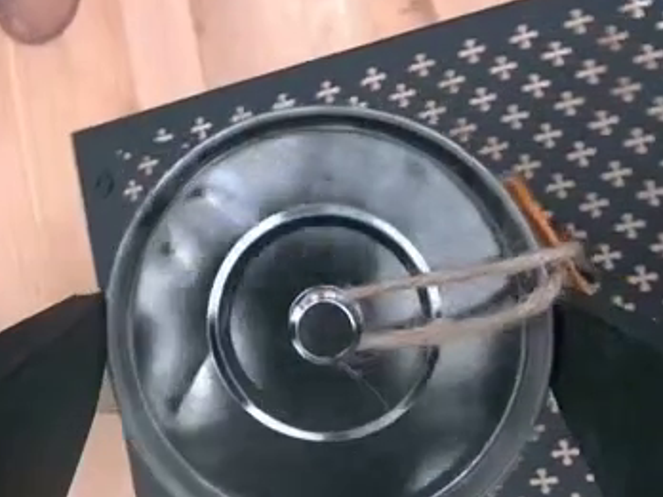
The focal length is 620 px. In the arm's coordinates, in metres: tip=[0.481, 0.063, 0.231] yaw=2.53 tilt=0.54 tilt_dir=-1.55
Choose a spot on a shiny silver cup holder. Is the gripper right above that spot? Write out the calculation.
Shiny silver cup holder: at (321, 318)
Spot straight below the gripper: (327, 311)
Error right in the picture ≈ 0.000 m
Error up in the picture ≈ -0.001 m
Picture right, in the arm's axes = (cos(yaw), sin(yaw)) = (cos(2.53), sin(2.53)) = (-0.819, 0.574)
Picture up, in the arm's axes = (-sin(yaw), cos(yaw)) = (-0.574, -0.819)
Move = error right × picture right + error up × picture up = 0.000 × (-0.819, 0.574) + (-0.001) × (-0.574, -0.819) = (0.001, 0.001) m
Goal = tip + move = (0.481, 0.063) + (0.001, 0.001) = (0.482, 0.064) m
Distance to move = √(0.001² + 0.001²) = 0.001 m
Lined up (within 0.02 m)? 0.001 < 0.02, so yes
